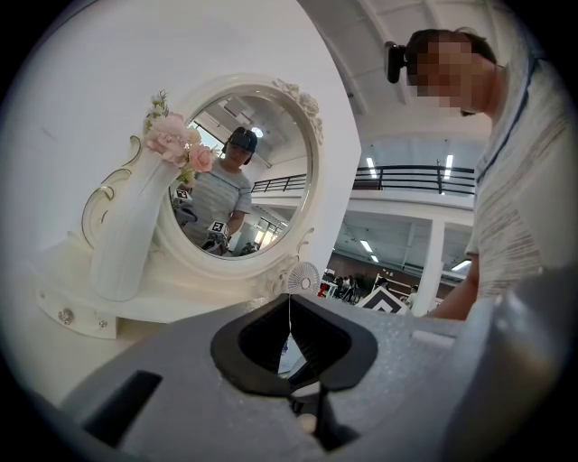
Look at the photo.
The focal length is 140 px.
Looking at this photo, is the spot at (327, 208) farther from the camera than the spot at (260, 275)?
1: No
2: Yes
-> 2
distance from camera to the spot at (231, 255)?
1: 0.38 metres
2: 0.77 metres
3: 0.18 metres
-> 1
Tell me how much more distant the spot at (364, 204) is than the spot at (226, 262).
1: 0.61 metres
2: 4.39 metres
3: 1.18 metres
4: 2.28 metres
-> 4
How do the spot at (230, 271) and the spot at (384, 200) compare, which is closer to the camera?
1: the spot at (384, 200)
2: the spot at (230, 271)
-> 2
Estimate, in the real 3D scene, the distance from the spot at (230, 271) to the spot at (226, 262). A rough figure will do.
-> 0.03 metres
